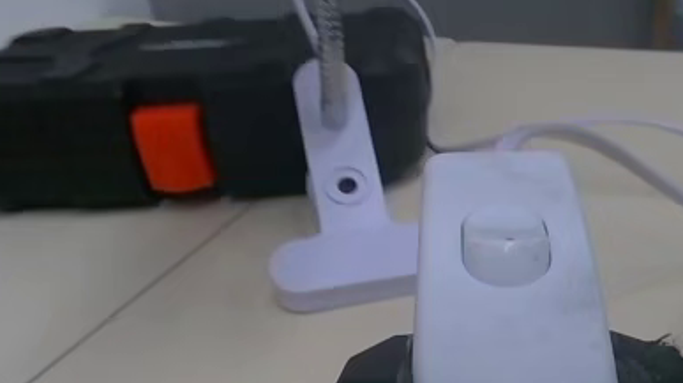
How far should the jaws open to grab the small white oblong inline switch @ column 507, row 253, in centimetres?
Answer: 1.2cm
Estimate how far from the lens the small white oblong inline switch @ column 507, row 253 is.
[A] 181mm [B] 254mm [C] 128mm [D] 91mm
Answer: D
